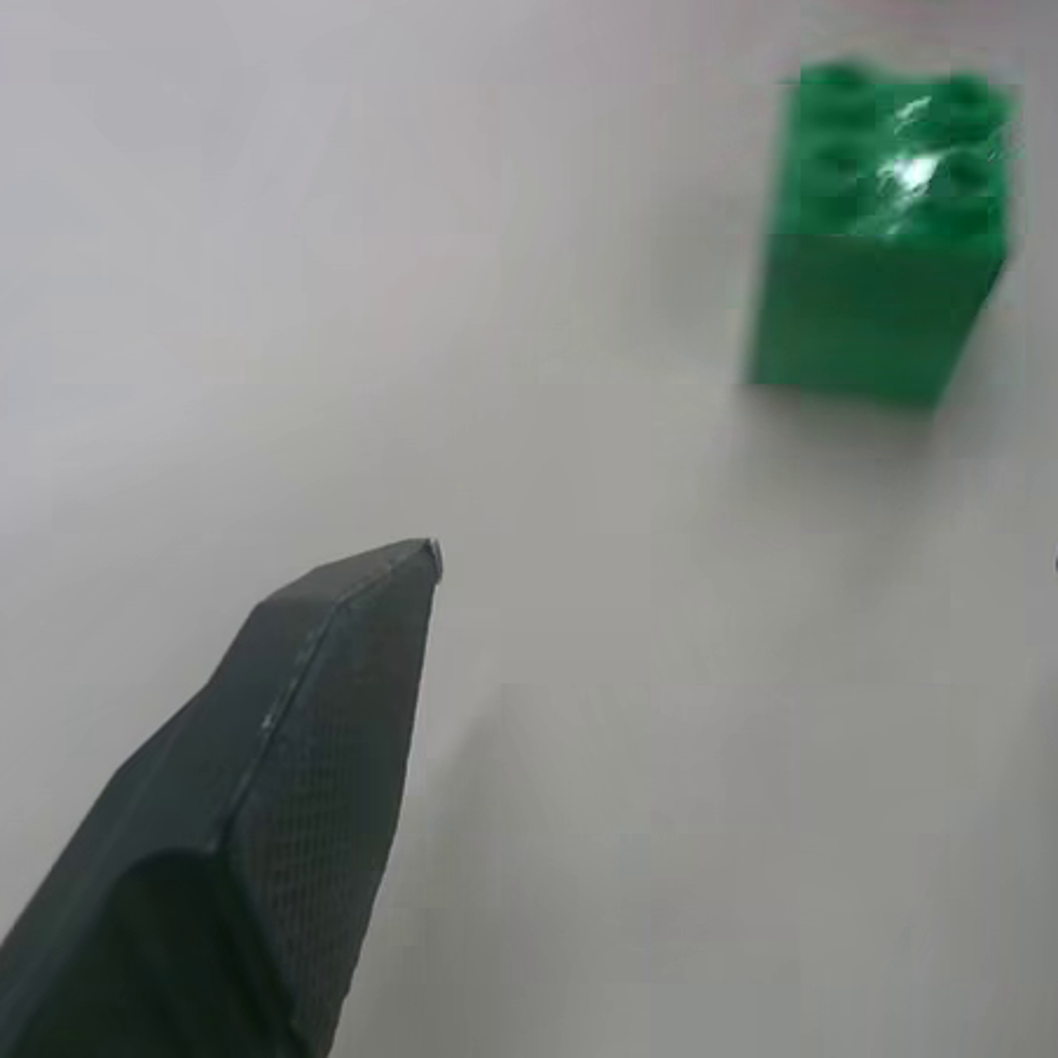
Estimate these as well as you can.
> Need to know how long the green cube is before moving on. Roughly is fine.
Approximately 5 cm.
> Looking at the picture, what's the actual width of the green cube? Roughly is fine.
Approximately 3 cm.
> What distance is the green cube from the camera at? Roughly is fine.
Approximately 12 cm.
